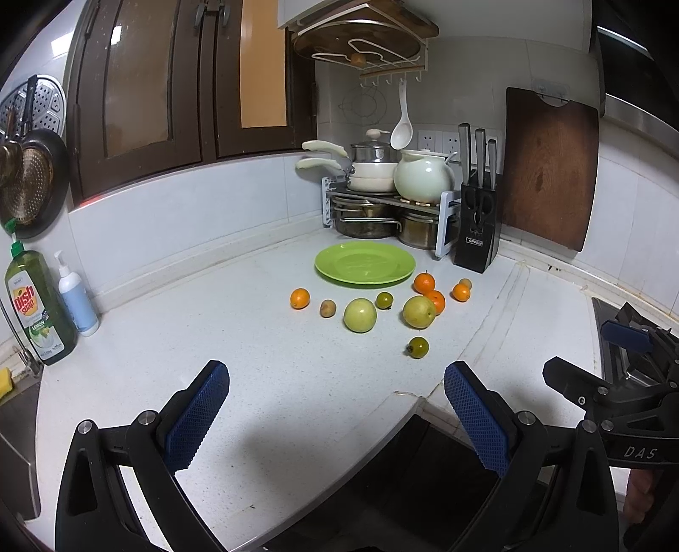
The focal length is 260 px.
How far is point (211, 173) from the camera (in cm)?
54.6
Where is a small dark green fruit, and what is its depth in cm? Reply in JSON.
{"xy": [384, 299], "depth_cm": 43.2}
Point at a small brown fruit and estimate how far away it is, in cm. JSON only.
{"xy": [328, 308], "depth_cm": 41.8}
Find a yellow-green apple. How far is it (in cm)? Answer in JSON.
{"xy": [419, 311], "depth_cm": 37.0}
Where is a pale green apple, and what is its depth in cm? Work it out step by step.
Location: (360, 314)
Edges: (356, 333), (364, 298)
Size in pixels = sqrt((364 - 356)^2 + (333 - 298)^2) = 36 px
Actual size: about 5.2 cm
Distance = focal length * actual size / size in pixels = 260 * 5.2 / 36 = 37.6 cm
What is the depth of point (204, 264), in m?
0.604
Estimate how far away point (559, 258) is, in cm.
52.4
